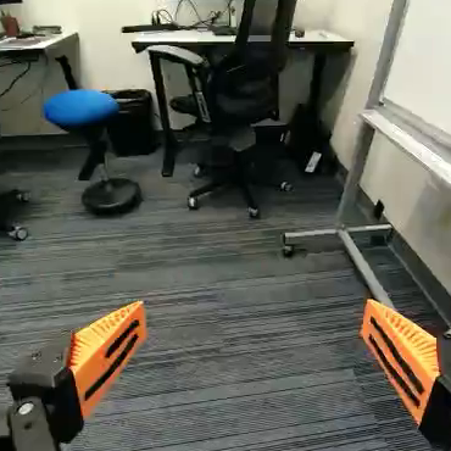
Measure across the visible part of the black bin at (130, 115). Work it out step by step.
Actual size ≈ 45.5 cm
Opposite edges: (128, 89), (134, 154)
Size in pixels = √((134 - 128)² + (154 - 89)²) = 65 px
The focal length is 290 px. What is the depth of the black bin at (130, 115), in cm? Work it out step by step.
Distance from the camera = focal length · actual size / size in pixels = 290 · 45.5 / 65 = 203.0 cm
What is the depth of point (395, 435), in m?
0.85
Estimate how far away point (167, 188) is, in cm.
187.5
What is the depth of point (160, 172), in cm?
203.2
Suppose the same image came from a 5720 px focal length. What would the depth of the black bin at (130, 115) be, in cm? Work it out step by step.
Distance from the camera = focal length · actual size / size in pixels = 5720 · 45.5 / 65 = 4004.0 cm
